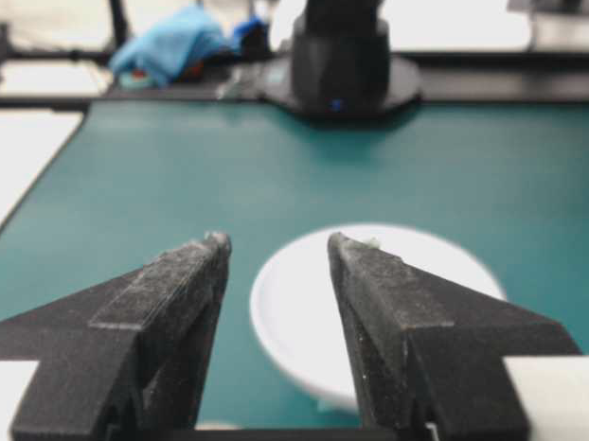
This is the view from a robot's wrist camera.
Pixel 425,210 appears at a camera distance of 583 millimetres.
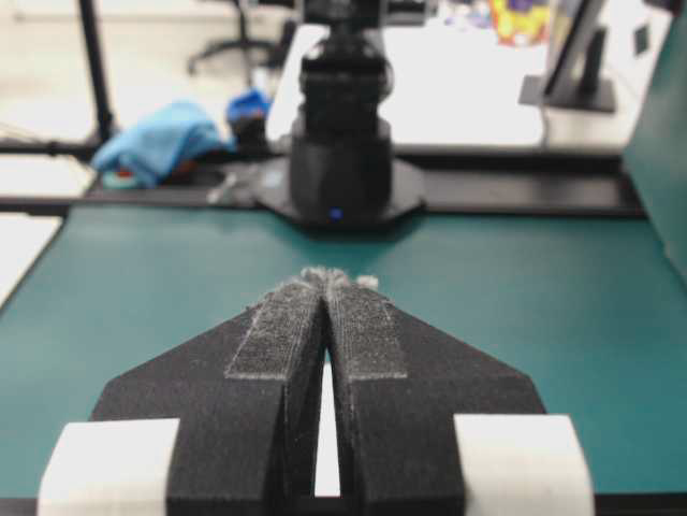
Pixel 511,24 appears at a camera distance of 1562 millimetres.
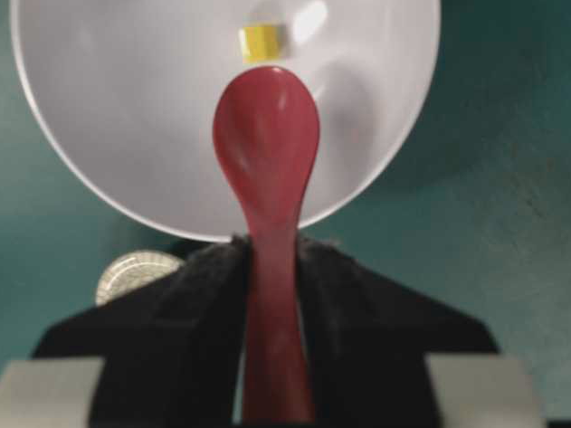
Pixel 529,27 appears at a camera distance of 245 millimetres.
